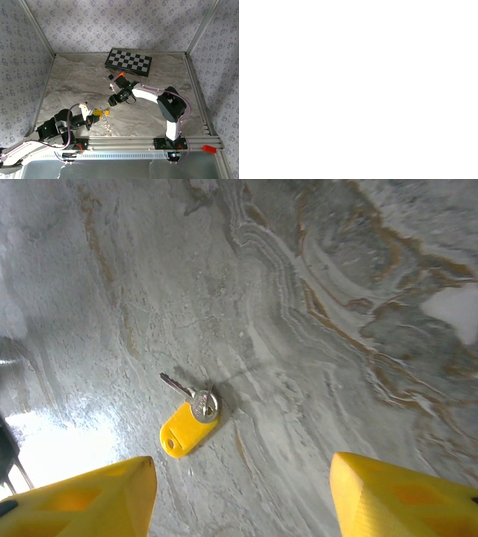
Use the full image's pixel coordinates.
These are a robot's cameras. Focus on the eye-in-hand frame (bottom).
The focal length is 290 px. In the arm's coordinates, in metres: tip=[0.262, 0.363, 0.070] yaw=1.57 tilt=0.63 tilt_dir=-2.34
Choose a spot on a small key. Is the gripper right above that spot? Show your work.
Small key: pixel (190, 420)
Spot straight below the gripper: (291, 430)
Offset right in the picture: about -0.057 m
Offset up in the picture: about 0.000 m
Picture right, in the arm's axes = (cos(yaw), sin(yaw)) = (cos(1.57), sin(1.57)) = (0.001, 1.000)
Picture up, in the arm's axes = (-sin(yaw), cos(yaw)) = (-1.000, 0.001)
Move = offset right * picture right + offset up * picture up = -0.057 * (0.001, 1.000) + 0.000 * (-1.000, 0.001) = (0.000, -0.057) m
Target = tip + move = (0.262, 0.363) + (0.000, -0.057) = (0.262, 0.306) m
Distance to move = sqrt(0.000^2 + (-0.057)^2) = 0.057 m
Lined up (within 0.02 m)? 0.057 >= 0.02, so no
